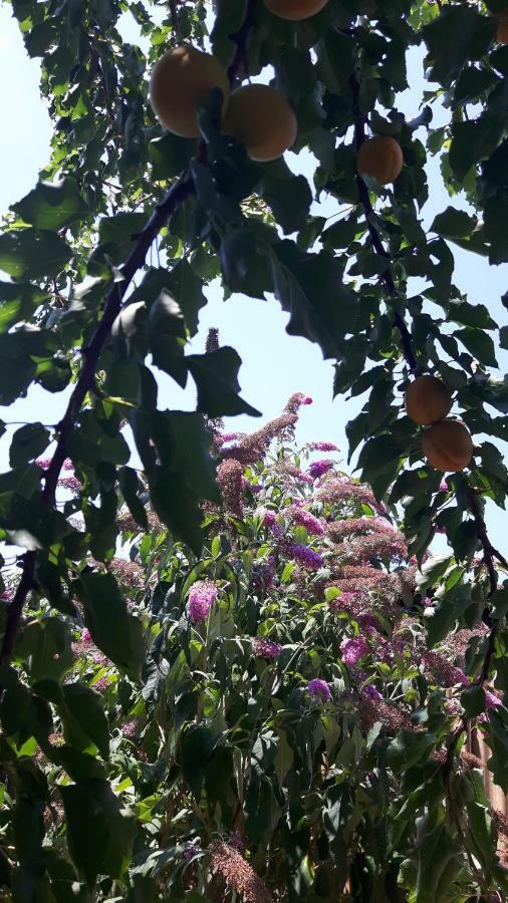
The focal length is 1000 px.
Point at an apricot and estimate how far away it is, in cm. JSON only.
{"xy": [185, 87], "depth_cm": 56.3}
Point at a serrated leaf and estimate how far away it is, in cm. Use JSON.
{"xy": [111, 621], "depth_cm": 56.2}
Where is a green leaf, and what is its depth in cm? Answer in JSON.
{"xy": [312, 296], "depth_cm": 55.7}
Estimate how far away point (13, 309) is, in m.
0.60
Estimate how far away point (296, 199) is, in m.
0.58
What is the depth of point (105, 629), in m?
0.56
